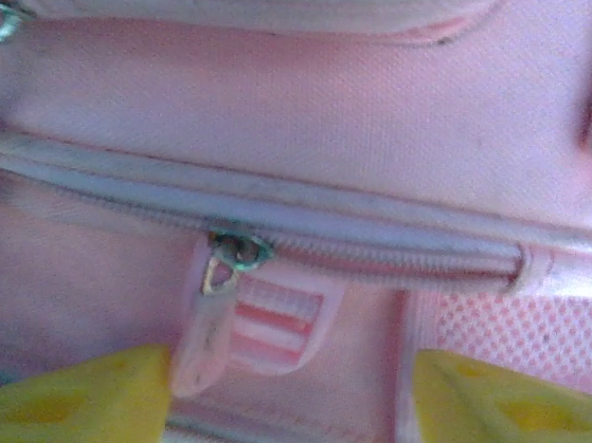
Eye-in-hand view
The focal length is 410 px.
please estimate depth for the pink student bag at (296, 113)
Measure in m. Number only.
0.072

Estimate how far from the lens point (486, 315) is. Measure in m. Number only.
0.086

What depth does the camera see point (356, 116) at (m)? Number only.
0.071

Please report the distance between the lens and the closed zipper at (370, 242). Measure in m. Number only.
0.075

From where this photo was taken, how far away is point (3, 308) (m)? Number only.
0.088

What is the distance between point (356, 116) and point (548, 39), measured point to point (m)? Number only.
0.034

